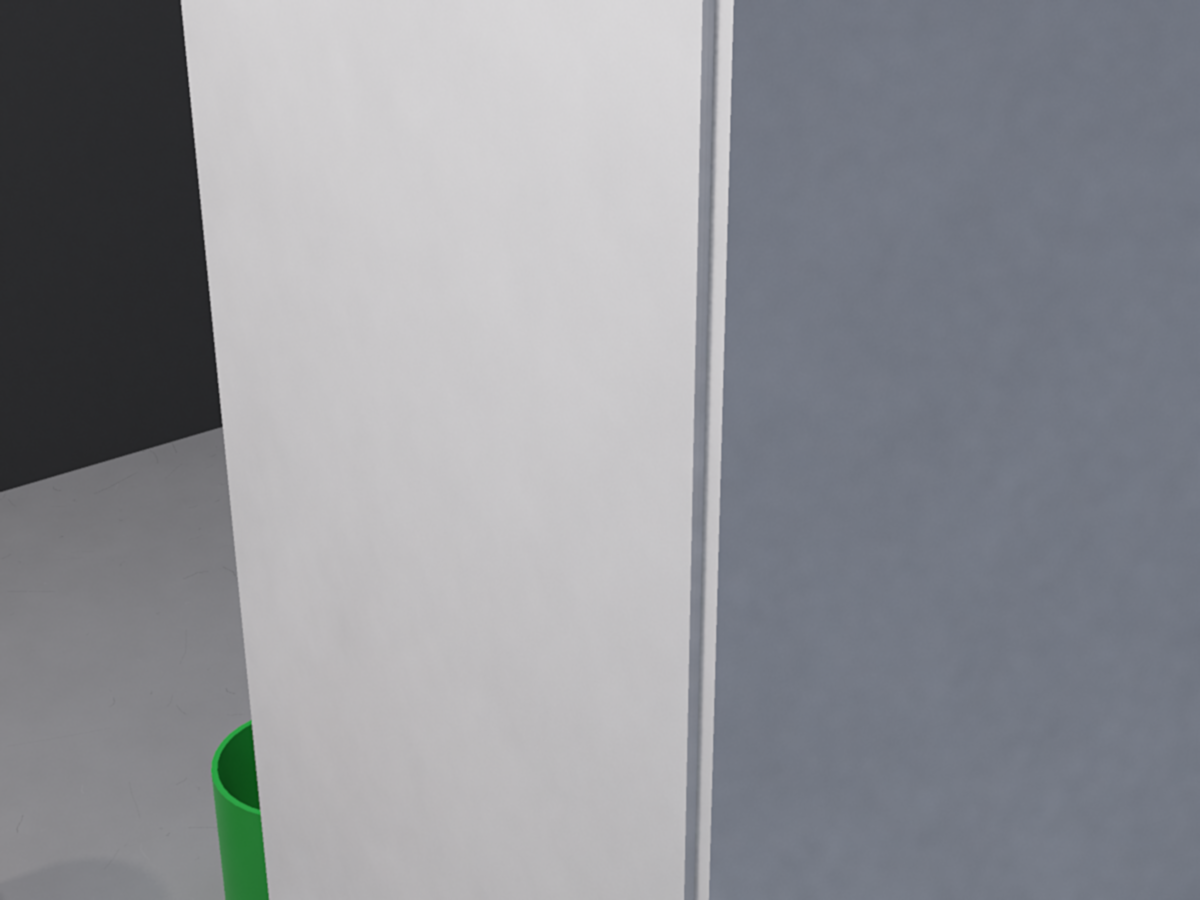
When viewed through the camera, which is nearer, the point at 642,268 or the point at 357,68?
the point at 642,268

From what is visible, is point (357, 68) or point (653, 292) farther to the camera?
point (357, 68)

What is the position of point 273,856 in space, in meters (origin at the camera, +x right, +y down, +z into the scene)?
(-0.148, 0.184, 1.036)

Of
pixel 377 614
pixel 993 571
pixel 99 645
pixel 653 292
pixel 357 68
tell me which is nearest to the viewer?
pixel 653 292

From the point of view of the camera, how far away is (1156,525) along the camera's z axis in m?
0.708

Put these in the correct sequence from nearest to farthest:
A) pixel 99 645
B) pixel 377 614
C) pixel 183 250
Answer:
pixel 377 614
pixel 99 645
pixel 183 250

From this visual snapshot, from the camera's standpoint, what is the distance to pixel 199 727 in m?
1.324

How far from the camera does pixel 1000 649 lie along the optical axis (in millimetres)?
694

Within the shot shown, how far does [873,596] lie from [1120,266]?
4.58 inches

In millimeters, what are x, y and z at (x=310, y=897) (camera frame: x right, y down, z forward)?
(-127, 196, 1003)

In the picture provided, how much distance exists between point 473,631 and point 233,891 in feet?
1.465

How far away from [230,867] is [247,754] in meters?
0.062

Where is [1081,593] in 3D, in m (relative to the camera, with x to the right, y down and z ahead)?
(0.148, 0.044, 0.703)

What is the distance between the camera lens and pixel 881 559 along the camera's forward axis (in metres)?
0.648

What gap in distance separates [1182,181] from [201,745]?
2.652 feet

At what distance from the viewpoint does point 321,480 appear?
0.851 m

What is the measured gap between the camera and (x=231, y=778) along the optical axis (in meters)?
1.172

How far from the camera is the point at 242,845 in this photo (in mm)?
1128

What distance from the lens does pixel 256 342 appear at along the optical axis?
0.872 metres

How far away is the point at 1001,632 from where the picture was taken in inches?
27.19

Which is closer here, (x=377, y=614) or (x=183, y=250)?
(x=377, y=614)

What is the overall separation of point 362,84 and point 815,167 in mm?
204

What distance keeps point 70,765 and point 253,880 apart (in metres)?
0.206
